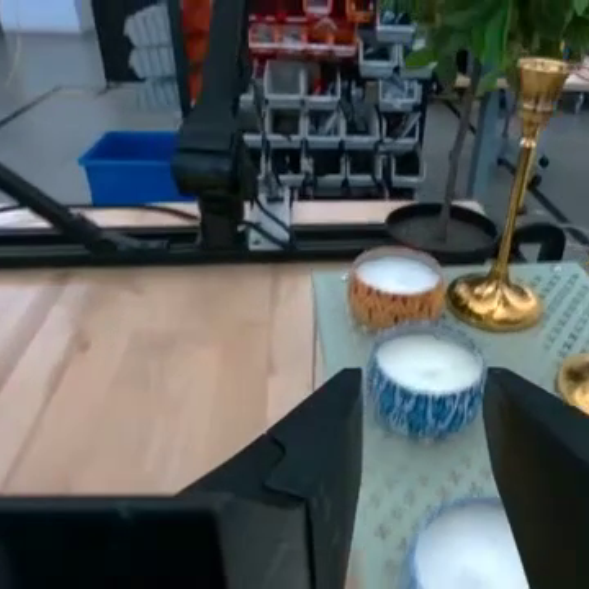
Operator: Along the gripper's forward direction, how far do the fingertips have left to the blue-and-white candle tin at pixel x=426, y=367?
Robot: 5.5 inches
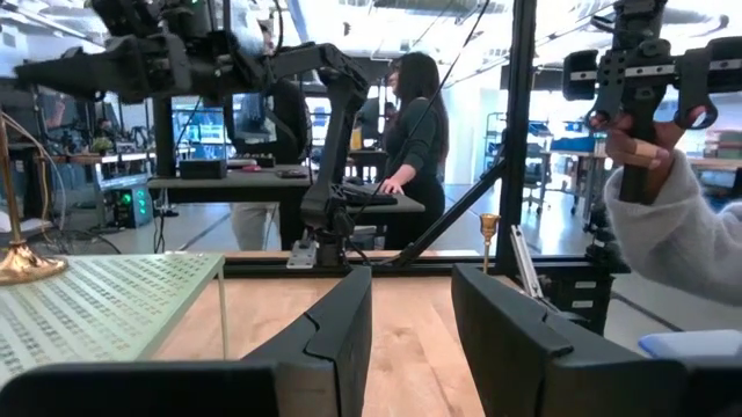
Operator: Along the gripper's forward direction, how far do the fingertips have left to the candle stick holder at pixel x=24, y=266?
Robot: 7.9 inches
